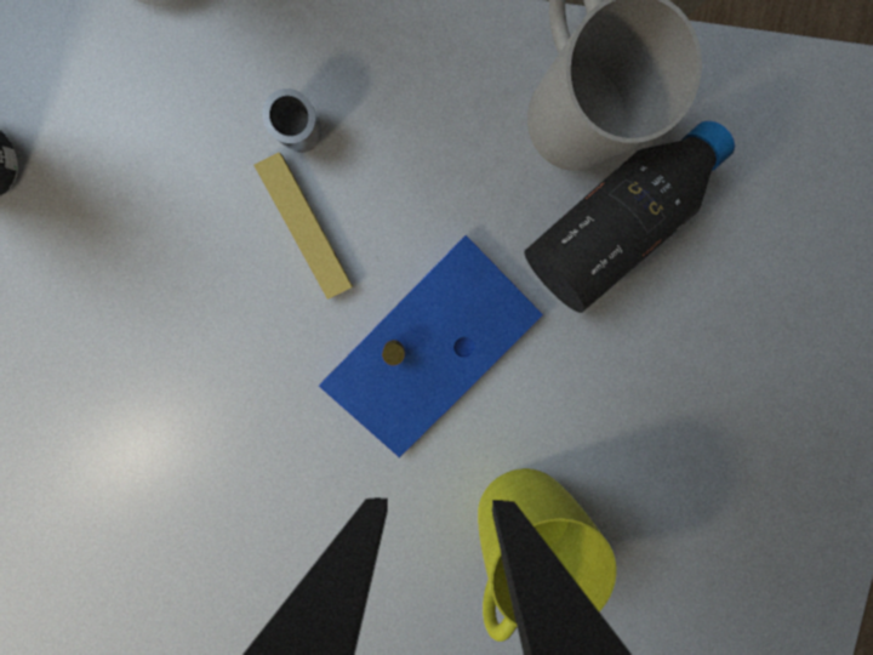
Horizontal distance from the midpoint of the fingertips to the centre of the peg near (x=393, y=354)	0.8 inches
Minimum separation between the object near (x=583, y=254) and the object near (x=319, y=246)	4.8 inches
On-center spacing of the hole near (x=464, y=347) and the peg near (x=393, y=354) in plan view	2.0 inches
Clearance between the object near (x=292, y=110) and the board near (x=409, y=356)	4.5 inches
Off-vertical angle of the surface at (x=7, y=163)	0°
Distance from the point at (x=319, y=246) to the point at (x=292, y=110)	3.5 inches
